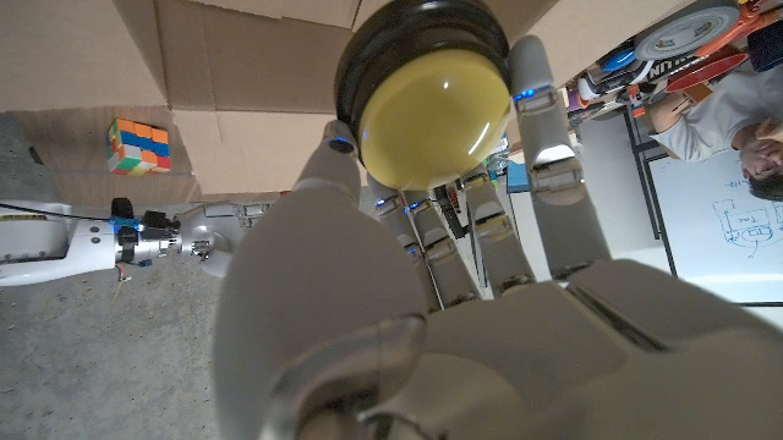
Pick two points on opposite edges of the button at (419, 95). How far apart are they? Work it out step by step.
True size ≈ 7.3 cm
Edge pixels: (334, 95), (510, 95)
Size in the image = 510 - 334 = 176 px
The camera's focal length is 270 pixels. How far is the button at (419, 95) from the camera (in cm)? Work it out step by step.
Distance = focal length · true size / size in the image = 270 · 7.3 / 176 = 11.2 cm
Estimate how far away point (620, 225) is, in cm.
175.8
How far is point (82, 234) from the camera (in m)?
0.348
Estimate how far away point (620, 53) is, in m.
0.603
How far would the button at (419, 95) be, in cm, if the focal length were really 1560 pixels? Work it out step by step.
Distance = focal length · true size / size in the image = 1560 · 7.3 / 176 = 64.7 cm
